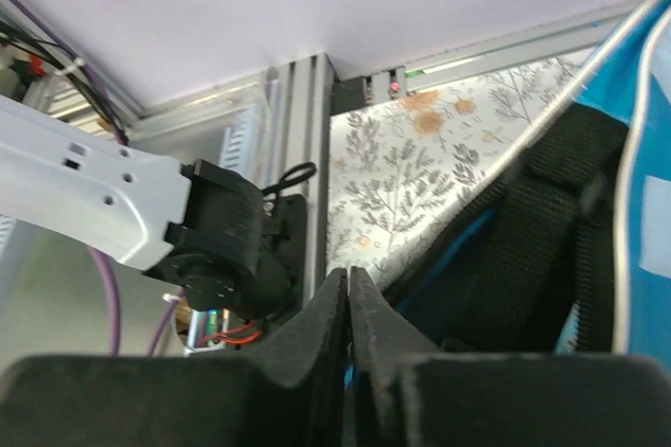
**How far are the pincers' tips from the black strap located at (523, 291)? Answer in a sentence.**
The black strap located at (523, 291) lies roughly 5.3cm from the fingertips.

